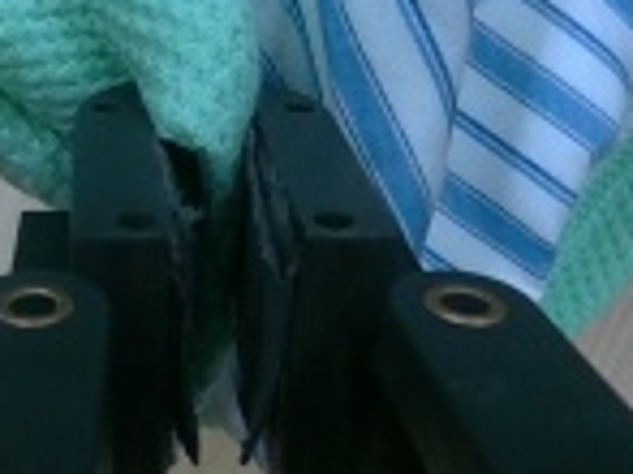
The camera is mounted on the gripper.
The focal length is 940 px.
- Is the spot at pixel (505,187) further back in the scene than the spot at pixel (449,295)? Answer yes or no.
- Yes.
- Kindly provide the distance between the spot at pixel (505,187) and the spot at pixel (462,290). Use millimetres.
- 41 mm.
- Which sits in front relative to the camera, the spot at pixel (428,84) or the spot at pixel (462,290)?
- The spot at pixel (462,290).
